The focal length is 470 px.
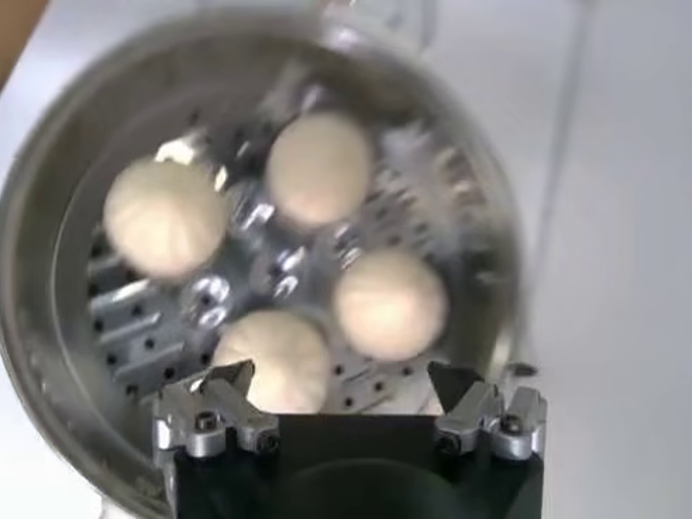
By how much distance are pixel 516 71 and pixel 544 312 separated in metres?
0.324

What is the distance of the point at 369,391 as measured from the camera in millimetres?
337

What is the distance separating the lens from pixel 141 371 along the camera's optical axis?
11.56 inches

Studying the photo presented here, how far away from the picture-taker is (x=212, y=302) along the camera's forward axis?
0.317m

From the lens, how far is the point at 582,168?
0.577 m

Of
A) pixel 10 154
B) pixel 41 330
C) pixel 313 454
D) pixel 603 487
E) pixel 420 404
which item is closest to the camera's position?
pixel 313 454

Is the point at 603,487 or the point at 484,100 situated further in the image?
the point at 484,100

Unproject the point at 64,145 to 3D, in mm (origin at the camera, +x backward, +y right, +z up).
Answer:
(-255, -159, 64)

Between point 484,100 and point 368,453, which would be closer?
point 368,453

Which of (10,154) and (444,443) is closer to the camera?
(444,443)

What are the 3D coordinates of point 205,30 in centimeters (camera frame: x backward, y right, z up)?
(-28.1, -8.6, 14.0)

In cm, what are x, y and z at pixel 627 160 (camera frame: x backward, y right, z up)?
(-55.0, 32.1, 11.3)

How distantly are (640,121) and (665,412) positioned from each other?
0.328 metres

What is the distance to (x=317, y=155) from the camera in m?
0.321

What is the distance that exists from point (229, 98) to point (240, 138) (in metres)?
0.031

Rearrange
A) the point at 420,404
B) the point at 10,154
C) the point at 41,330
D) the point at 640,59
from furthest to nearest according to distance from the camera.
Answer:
the point at 640,59, the point at 10,154, the point at 420,404, the point at 41,330

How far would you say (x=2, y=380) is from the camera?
0.393 meters

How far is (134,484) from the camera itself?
25.2 cm

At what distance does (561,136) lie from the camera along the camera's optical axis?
2.067 feet

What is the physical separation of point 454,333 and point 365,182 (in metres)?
0.123

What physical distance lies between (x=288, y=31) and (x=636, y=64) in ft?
1.547

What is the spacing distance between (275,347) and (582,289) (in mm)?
389

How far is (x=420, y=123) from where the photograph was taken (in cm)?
33.9
